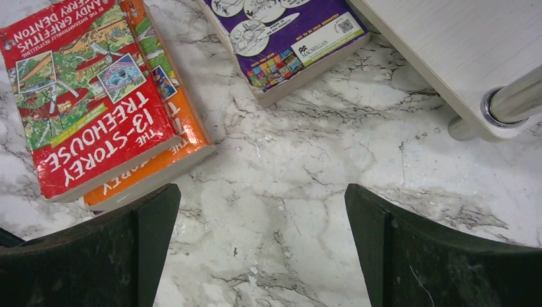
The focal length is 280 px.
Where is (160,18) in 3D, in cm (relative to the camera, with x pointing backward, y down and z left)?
(-34.5, -17.1, 14.1)

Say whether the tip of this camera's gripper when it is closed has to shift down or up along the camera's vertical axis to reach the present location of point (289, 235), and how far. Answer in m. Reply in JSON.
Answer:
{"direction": "down", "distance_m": 0.061}

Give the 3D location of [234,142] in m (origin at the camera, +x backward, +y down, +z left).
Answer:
(-0.301, -0.014, 0.041)

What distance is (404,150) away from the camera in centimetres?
26.6

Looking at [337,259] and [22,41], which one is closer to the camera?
[337,259]

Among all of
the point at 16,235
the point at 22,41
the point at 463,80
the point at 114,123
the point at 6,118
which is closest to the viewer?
the point at 463,80

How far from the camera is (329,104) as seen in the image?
0.287 meters

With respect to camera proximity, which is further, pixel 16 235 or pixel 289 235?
pixel 16 235

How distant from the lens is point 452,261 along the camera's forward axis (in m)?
0.062

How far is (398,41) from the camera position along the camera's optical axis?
221mm

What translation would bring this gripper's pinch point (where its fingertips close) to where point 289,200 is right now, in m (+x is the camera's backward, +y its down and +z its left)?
(-0.131, 0.027, -0.024)

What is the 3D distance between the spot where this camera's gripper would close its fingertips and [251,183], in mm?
143

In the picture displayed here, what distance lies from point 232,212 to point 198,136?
87mm

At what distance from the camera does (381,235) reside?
10.1cm

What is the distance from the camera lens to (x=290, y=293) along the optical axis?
10.49 inches

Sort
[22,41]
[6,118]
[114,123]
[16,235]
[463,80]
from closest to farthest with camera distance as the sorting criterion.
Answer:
[463,80], [114,123], [22,41], [16,235], [6,118]

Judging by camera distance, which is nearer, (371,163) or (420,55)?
(420,55)

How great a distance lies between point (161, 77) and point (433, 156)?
0.275 meters

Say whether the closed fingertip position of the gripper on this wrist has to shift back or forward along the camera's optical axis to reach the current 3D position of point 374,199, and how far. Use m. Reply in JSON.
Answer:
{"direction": "back", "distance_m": 0.033}

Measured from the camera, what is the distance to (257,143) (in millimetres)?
296

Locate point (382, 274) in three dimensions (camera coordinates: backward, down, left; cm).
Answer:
(-10.1, 4.4, -4.0)

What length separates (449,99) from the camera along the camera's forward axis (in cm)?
21.1

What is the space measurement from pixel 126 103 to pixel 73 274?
0.222 m

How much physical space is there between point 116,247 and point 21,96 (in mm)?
281

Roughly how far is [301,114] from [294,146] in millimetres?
35

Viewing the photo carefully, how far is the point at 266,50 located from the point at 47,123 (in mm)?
223

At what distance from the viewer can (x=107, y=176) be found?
9.96 inches
